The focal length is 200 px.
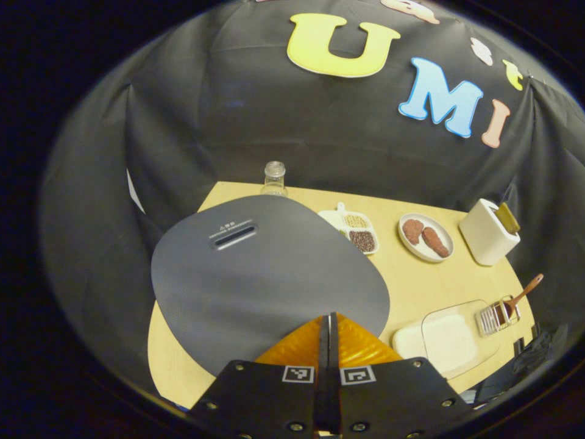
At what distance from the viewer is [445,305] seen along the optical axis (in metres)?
0.326

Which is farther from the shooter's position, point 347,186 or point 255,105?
point 347,186

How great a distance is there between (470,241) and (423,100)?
0.601 m

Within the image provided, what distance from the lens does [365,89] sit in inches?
17.02

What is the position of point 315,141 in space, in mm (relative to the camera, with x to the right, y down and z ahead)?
(65, -283, 571)

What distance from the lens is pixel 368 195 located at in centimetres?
71.4

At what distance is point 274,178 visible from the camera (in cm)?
41.2

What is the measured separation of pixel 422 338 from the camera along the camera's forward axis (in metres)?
0.261

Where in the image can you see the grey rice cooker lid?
[261,268]

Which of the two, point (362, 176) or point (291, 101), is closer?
point (291, 101)

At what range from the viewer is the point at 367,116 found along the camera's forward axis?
19.63 inches

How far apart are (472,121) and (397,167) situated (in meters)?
0.431

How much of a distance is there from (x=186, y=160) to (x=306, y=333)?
70.4cm

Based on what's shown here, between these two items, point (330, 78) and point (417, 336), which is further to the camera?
point (330, 78)

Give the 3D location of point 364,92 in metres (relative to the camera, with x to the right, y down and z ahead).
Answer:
(0.189, -0.439, 0.442)

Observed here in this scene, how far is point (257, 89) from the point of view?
444 millimetres

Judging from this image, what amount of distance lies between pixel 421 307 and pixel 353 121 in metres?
0.622

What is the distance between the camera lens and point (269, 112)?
19.79 inches
